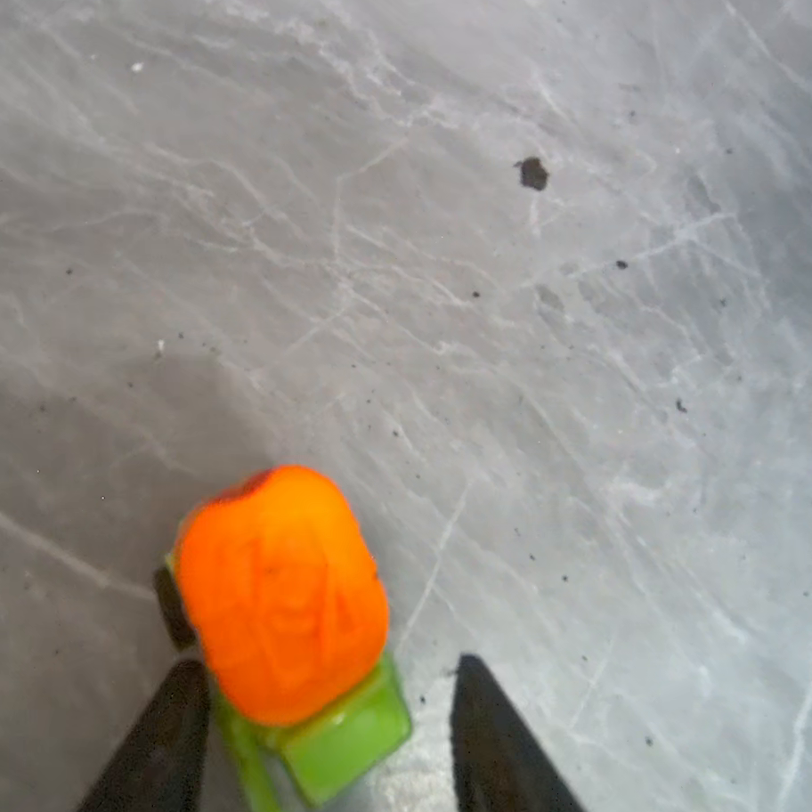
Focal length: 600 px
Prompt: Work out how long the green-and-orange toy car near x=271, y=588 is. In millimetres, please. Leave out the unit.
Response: 42

